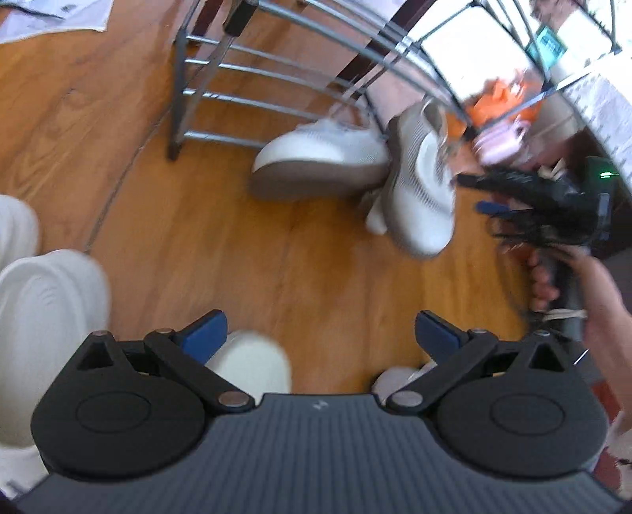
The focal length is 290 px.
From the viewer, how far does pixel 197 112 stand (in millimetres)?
321

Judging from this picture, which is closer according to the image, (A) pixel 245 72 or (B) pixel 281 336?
(B) pixel 281 336

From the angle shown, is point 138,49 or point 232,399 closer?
point 232,399

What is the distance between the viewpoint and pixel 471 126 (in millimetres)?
416

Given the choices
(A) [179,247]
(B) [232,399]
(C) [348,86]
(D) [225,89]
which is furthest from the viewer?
(C) [348,86]

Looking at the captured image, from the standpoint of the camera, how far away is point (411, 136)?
0.343 meters

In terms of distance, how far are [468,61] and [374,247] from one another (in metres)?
1.181

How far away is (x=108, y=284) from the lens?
20.0 centimetres

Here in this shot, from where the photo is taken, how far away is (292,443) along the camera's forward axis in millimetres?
47

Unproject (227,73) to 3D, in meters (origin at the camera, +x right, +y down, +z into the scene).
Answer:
(-0.141, -0.268, 0.380)

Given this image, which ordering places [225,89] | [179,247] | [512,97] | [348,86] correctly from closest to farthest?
[179,247] < [225,89] < [348,86] < [512,97]

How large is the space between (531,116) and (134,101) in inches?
59.44

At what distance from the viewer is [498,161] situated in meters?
1.080

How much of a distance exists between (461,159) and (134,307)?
1.112 metres

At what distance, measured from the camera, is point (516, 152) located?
101.8 centimetres

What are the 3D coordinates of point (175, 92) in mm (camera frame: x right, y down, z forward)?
(-169, -184, 283)

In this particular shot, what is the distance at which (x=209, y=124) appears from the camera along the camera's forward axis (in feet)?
1.076

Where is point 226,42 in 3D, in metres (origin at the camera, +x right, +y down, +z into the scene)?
(-0.067, -0.151, 0.169)

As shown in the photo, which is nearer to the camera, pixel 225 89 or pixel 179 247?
pixel 179 247

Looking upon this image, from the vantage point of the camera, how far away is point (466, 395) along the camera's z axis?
0.057 metres

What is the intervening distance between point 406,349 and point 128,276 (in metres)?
0.370

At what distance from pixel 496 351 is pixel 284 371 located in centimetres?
21.1

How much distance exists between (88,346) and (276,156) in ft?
0.758
